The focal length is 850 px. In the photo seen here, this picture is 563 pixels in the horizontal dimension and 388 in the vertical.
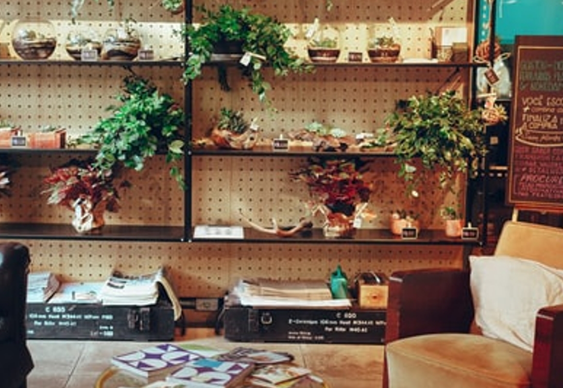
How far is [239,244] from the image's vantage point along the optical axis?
4.94 metres

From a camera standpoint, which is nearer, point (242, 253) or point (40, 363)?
point (40, 363)

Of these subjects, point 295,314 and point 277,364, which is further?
point 295,314

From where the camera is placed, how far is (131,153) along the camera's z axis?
4.40m

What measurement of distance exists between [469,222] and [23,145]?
2.46 m

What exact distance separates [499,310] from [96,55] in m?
2.41

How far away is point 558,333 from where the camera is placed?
301 cm

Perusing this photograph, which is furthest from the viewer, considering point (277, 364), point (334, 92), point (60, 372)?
point (334, 92)

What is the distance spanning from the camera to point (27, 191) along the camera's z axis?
15.9 feet

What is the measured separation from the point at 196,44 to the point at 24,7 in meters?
1.11

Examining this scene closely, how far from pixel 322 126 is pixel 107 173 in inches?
47.6

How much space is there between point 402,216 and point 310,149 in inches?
25.4

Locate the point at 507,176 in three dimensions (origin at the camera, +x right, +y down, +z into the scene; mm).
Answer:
(1237, -97, 4771)

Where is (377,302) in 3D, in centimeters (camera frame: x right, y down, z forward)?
(52, 59, 473)

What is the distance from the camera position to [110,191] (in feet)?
15.1

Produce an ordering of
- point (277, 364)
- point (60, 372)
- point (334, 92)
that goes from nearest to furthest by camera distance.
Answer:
point (277, 364) < point (60, 372) < point (334, 92)

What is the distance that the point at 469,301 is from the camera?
12.1 feet

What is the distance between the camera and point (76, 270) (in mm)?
4935

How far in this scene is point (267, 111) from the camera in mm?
4839

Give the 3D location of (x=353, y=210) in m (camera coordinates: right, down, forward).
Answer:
(0.39, 0.09, 4.68)

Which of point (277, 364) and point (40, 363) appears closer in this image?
point (277, 364)

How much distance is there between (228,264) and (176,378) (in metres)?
2.37

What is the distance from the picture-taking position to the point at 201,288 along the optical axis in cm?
497
